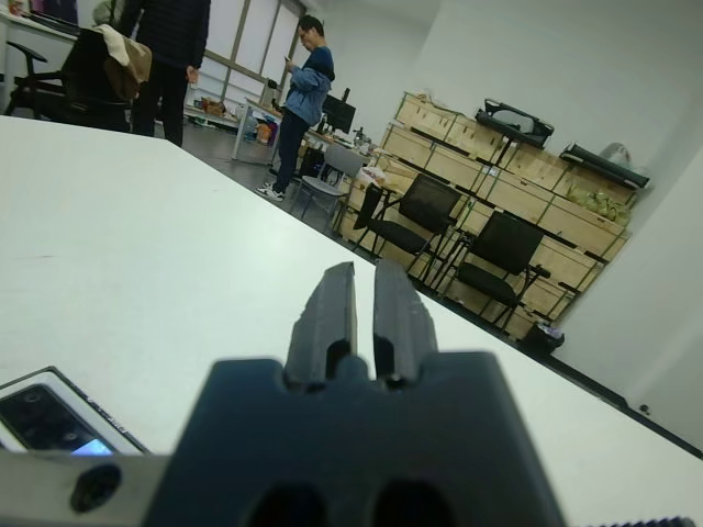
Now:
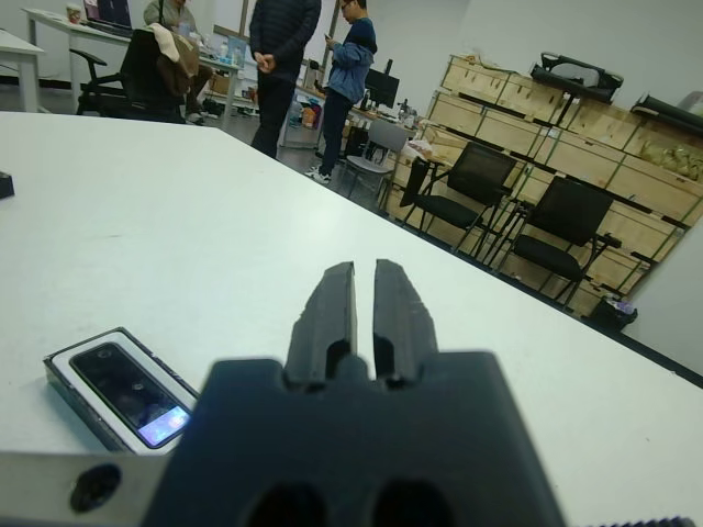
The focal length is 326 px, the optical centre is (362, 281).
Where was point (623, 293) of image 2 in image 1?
[552, 319]
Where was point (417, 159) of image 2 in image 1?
[372, 185]
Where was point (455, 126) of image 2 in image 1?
[406, 158]
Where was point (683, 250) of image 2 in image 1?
[603, 282]
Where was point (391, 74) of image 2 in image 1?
[348, 102]
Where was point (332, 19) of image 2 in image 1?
[291, 43]
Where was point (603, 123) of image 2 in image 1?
[536, 166]
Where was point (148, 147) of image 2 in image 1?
[89, 157]
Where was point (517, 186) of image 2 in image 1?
[462, 217]
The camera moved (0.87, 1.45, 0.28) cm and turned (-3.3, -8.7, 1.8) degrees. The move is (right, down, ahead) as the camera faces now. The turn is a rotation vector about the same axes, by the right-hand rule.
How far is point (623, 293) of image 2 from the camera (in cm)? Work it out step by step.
Same point in image 1: (552, 319)
Lens distortion: small
Without the rotation = (552, 319) rotated by (3.3, 8.7, -1.8) degrees = (625, 296)
Shift in y = 296 - 293 = 3 px, too small to triangulate
Depth ≈ 220.3 cm
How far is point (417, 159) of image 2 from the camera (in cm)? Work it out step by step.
Same point in image 1: (372, 185)
Lens distortion: small
Without the rotation = (372, 185) rotated by (3.3, 8.7, -1.8) degrees = (419, 161)
Shift in x = 419 - 417 = 2 px, too small to triangulate
Depth ≈ 221.8 cm
